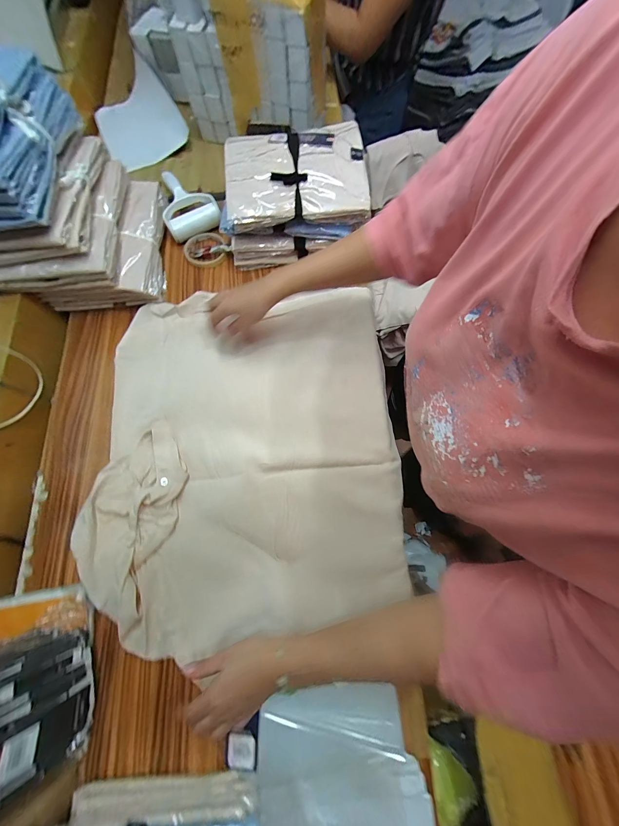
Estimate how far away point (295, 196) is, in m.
0.492
